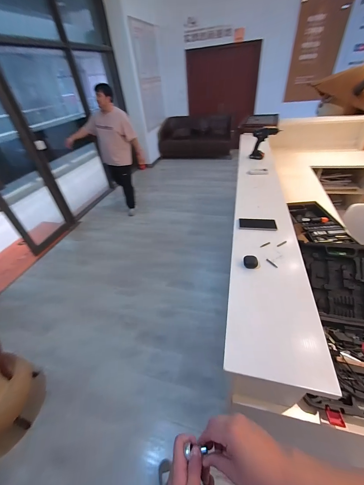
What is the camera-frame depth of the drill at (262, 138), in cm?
153.5
